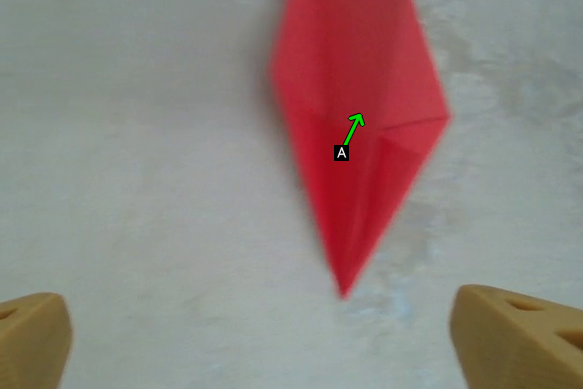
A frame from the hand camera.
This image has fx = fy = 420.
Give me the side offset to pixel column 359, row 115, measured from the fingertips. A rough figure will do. Right by 6 cm.
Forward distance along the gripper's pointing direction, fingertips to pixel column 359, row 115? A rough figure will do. About 16 cm.
